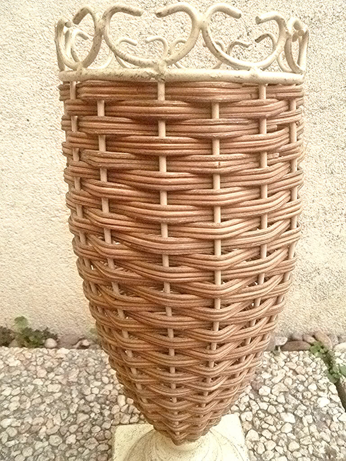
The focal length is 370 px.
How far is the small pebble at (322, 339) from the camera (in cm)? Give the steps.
Edges: (313, 332), (332, 347)
Actual size ≈ 5.9 cm
Size in the image = √((332 − 313)² + (347 − 332)²) = 24 px
Distance from the camera = focal length × actual size ÷ size in the image = 370 × 5.9 ÷ 24 = 91.0 cm
